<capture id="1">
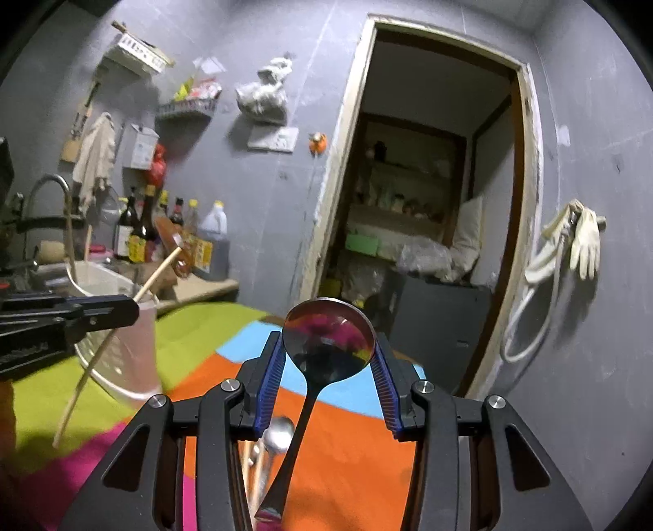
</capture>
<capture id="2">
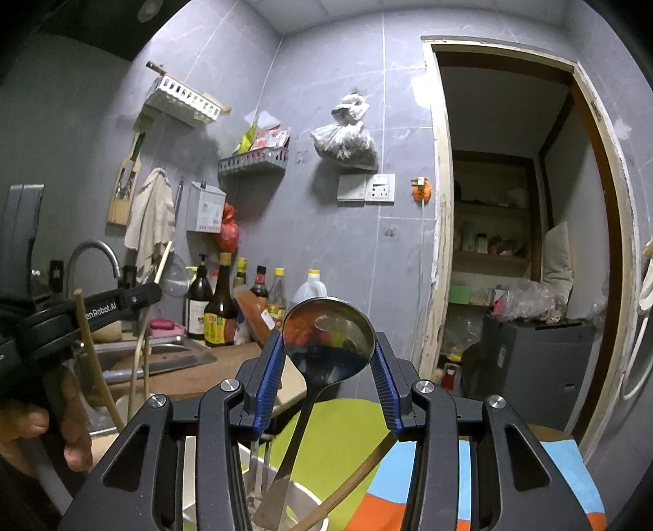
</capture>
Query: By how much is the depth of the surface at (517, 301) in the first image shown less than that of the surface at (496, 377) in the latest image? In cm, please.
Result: 19.1 centimetres
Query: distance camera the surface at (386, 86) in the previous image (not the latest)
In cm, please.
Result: approximately 155.3 centimetres
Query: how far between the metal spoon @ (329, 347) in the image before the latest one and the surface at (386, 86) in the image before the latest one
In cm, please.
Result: approximately 215.7 centimetres
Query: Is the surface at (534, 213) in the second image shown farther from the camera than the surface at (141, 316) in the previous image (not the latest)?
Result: yes
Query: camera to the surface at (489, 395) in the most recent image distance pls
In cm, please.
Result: approximately 87.9 centimetres
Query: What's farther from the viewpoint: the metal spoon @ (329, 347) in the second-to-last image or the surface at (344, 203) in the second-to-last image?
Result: the surface at (344, 203) in the second-to-last image
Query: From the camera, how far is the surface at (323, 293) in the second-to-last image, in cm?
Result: approximately 175.2 centimetres
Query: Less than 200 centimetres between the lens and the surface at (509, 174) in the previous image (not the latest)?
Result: yes
